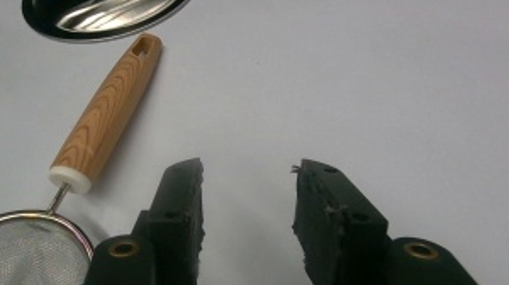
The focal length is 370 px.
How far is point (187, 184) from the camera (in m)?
0.092
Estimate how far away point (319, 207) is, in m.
0.086
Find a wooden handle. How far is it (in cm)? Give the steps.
Position in the image: (109, 116)
Edge pixels: (89, 100), (128, 122)
Apparent span = sqrt((128 - 89)^2 + (122 - 100)^2) = 45 px
Physical span ≈ 2.3 cm
Depth = focal length * physical span / apparent span = 370 * 2.3 / 45 = 18.9 cm
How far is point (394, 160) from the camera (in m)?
0.185
